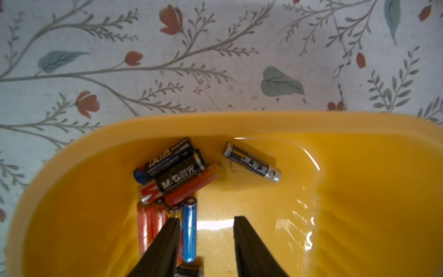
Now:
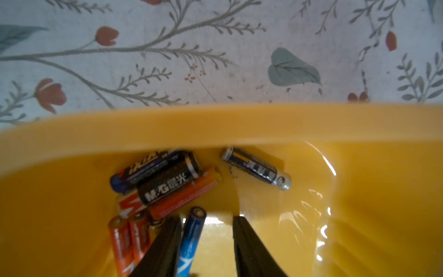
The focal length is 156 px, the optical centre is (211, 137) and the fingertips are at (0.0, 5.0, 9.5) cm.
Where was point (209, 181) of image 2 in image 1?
[213, 173]
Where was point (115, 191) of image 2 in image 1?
[137, 181]
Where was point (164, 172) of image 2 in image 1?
[176, 165]
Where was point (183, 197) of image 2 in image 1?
[191, 187]
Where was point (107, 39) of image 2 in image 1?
[134, 60]
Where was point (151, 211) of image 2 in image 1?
[165, 198]
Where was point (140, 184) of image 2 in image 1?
[157, 175]
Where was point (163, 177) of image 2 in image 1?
[176, 169]
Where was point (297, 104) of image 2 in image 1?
[285, 111]
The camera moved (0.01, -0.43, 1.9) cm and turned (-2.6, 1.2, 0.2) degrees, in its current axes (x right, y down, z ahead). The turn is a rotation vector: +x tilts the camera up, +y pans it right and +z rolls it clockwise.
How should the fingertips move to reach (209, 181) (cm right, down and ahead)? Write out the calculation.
In image 1: (213, 173)
Lens distortion: small
Without the rotation = (213, 173) rotated by (2.6, -1.2, -0.2) degrees = (210, 166)
Shift in y = 166 - 181 = -15 px
Pixels from centre = 166 - 137 = 29 px
Depth = (focal length * move down - pixels from centre * move ahead) / shift = (156 * (-0.43) - 29 * 1.9) / (-15) = (-67.08 - 55.1) / (-15) = -122.18 / (-15) = 8.1 cm
Right of the camera = (x - centre x) * depth / focal length = (209 - 211) * 8.1 / 156 = -0.1 cm
Down from the camera = (y - centre y) * depth / focal length = (181 - 137) * 8.1 / 156 = 2.3 cm
Offset = (right, down, depth) - fingertips = (-0.1, 2.3, 8.1) - (0.0, 5.0, 9.5) = (-0.1, -2.7, -1.4) cm
Would the fingertips close on that exact spot? no
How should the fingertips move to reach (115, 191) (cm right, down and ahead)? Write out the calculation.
In image 1: (137, 181)
Lens distortion: small
Without the rotation = (137, 181) rotated by (2.6, -1.2, -0.2) degrees = (134, 174)
Shift in x = 134 - 115 = 19 px
Pixels from centre = 134 - 211 = -77 px
Depth = (focal length * move right - pixels from centre * move ahead) / shift = (156 * 0.01 - (-77) * 1.9) / 19 = (1.56 - (-146.3)) / 19 = 147.86 / 19 = 7.8 cm
Right of the camera = (x - centre x) * depth / focal length = (115 - 211) * 7.8 / 156 = -4.8 cm
Down from the camera = (y - centre y) * depth / focal length = (191 - 137) * 7.8 / 156 = 2.7 cm
Offset = (right, down, depth) - fingertips = (-4.8, 2.7, 7.8) - (0.0, 5.0, 9.5) = (-4.8, -2.3, -1.7) cm
Would the fingertips close on that exact spot? no
